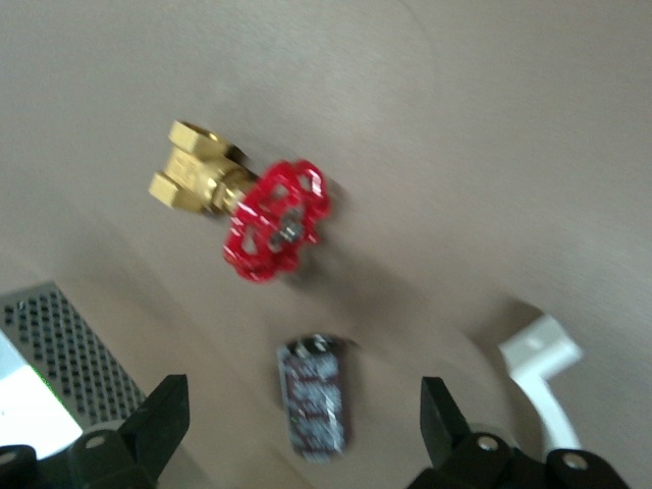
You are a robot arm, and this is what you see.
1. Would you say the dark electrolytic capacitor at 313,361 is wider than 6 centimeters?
No.
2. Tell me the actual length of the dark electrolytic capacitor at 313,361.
5.4 centimeters.
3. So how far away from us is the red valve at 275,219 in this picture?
13.8 centimeters.
